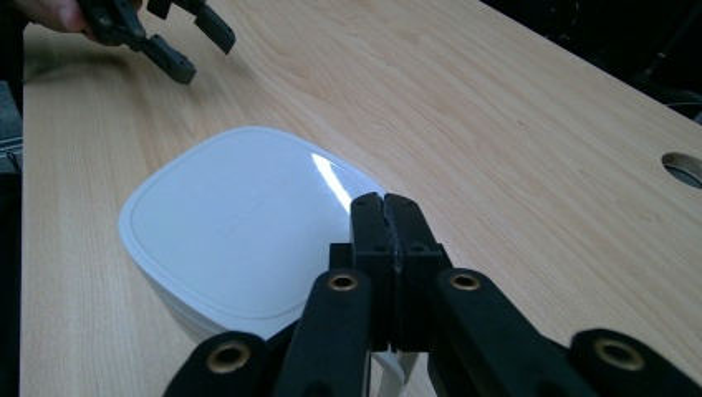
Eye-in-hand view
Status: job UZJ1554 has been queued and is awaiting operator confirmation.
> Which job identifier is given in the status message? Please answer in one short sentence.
The job identifier is UZJ1554.
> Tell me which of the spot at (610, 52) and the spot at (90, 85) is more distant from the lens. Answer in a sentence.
I think the spot at (610, 52).
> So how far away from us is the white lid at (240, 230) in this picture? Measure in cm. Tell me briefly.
About 11.3 centimetres from the camera.
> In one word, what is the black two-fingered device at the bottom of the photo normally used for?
Gripping
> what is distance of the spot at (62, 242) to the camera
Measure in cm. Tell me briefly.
About 23.8 centimetres from the camera.
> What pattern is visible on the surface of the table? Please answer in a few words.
Light wood grain
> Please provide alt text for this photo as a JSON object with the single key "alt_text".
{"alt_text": "A black robotic gripper beside a white container with a rounded lid on a light wooden table, with a second black gripper at the upper left."}
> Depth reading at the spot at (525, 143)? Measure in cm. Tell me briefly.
34.1 centimetres from the camera.
